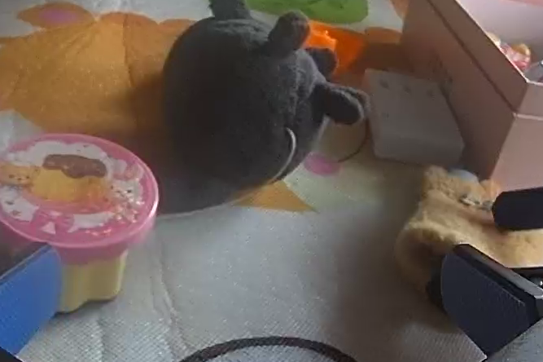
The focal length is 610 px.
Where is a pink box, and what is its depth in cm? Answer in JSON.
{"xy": [525, 131], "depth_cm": 27.6}
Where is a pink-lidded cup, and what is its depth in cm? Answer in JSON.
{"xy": [77, 194], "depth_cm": 18.2}
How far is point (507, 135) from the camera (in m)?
0.277
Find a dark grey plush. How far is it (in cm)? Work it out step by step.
Location: (249, 98)
Edge pixels: (179, 37), (281, 177)
Apparent size = sqrt((281 - 179)^2 + (177 - 37)^2) = 173 px
Actual size: about 7.4 cm
Depth = focal length * actual size / apparent size = 610 * 7.4 / 173 = 26.1 cm
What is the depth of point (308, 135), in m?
0.251
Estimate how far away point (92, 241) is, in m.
0.167
